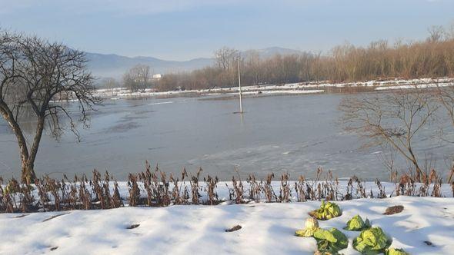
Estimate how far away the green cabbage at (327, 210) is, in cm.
453.5
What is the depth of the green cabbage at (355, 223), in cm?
406.2
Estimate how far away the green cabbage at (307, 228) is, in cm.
393.6
